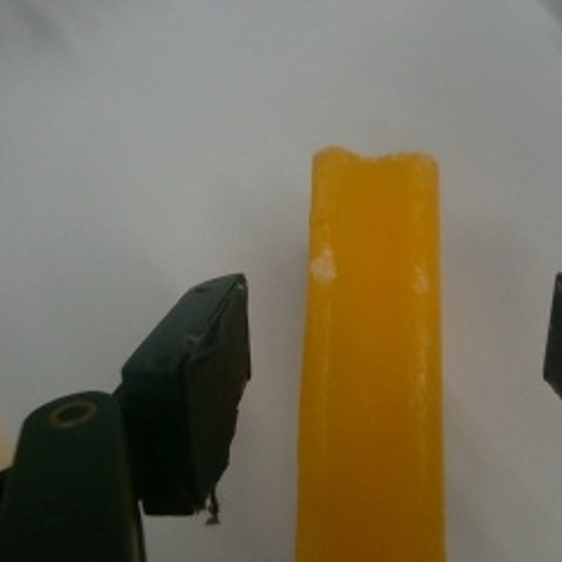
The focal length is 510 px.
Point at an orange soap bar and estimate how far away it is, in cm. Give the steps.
Position in the image: (371, 504)
Endpoints: (305, 355), (441, 355)
Size in the image = 441 - 305 = 136 px
Real size ≈ 2.7 cm
Distance from the camera = focal length * real size / size in the image = 510 * 2.7 / 136 = 10.1 cm
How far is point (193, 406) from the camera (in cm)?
7.0
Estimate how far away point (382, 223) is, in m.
0.108
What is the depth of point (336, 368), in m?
0.100
